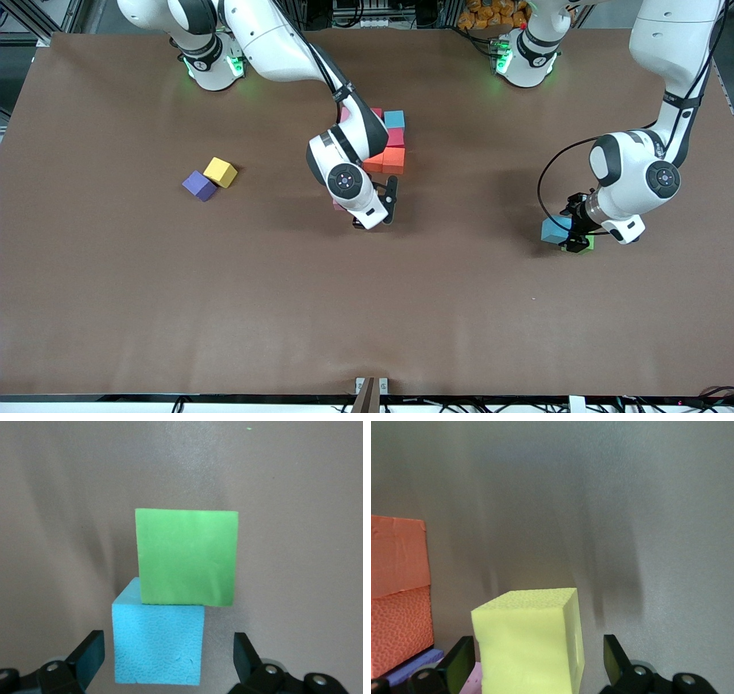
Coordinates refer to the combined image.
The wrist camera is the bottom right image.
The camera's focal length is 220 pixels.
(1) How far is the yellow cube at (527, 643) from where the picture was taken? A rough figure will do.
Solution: 0.12 m
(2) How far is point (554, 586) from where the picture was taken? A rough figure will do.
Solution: 0.18 m
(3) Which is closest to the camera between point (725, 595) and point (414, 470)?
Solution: point (725, 595)
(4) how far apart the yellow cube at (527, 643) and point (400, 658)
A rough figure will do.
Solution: 0.13 m
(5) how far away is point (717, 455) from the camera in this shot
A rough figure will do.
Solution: 0.15 m
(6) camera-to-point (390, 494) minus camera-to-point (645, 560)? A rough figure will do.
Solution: 0.05 m
